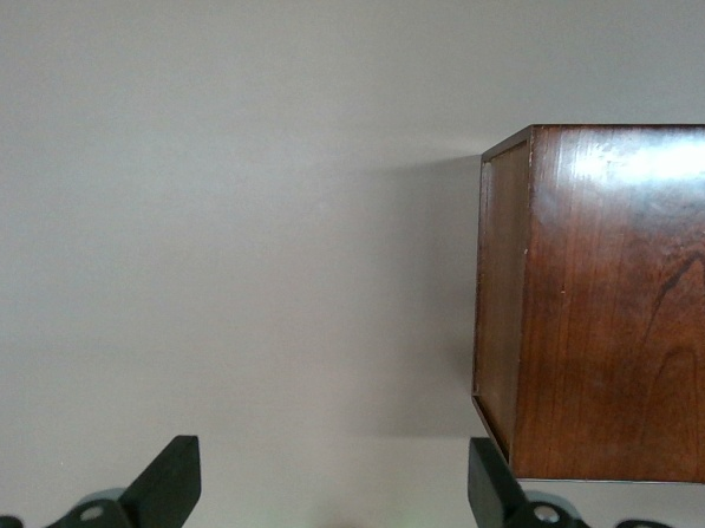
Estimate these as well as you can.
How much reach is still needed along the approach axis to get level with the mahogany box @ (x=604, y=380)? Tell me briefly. Still 27.1 cm.
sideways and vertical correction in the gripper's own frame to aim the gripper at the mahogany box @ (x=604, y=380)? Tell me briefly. The gripper should go 24.2 cm right and 5.1 cm down.
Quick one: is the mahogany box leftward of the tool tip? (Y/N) N
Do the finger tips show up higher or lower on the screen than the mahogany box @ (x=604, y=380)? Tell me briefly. The finger tips are lower in the image.
